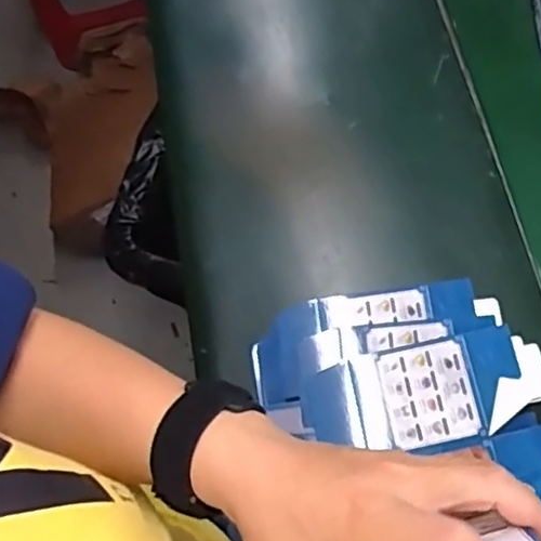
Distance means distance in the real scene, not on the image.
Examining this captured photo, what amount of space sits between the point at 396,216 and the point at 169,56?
32.4cm

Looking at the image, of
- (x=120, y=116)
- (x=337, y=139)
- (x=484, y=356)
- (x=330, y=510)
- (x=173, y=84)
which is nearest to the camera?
(x=330, y=510)

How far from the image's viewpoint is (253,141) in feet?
2.302

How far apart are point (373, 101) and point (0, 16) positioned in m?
1.239

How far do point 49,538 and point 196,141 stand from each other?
539 millimetres

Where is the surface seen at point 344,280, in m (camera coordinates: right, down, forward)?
(0.069, 0.009, 0.621)

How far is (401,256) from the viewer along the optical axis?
2.011 feet

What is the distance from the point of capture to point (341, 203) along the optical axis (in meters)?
0.647

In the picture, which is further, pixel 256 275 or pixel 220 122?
pixel 220 122

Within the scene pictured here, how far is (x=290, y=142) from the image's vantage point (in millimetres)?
690

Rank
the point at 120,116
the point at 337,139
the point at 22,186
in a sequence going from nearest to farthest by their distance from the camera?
the point at 337,139 < the point at 120,116 < the point at 22,186

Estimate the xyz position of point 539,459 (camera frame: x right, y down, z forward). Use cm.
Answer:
(19.7, 13.8, 48.1)

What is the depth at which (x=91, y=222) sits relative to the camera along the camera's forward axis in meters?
1.329

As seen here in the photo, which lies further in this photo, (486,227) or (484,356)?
(486,227)

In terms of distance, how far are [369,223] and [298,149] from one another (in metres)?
0.115

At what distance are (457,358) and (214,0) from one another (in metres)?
0.497

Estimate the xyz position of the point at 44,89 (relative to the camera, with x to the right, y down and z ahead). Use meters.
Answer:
(-0.516, -0.422, 1.637)

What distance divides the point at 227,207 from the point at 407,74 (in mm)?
227

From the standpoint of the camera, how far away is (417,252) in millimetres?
611

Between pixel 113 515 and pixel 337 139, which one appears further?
pixel 337 139

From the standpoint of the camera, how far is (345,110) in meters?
0.687

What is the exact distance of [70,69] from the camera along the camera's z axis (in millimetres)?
1602

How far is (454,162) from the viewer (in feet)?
2.060
